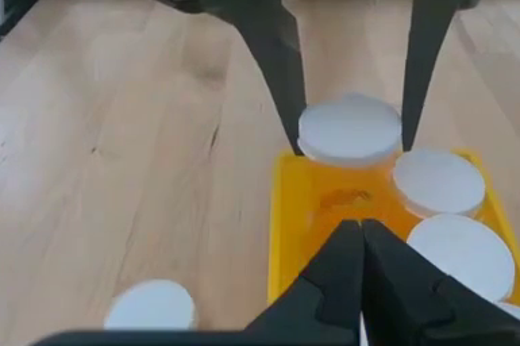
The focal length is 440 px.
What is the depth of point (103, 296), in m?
0.24
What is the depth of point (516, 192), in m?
0.30
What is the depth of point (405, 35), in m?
0.46
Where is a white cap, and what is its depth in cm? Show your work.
Pixel: (457, 242)
Endpoints: (423, 221), (513, 280)
Size in pixels = sqrt((513 - 423)**2 + (280 - 221)**2) = 108 px
Real size ~ 4.2 cm
Depth = focal length * real size / size in pixels = 440 * 4.2 / 108 = 17.1 cm
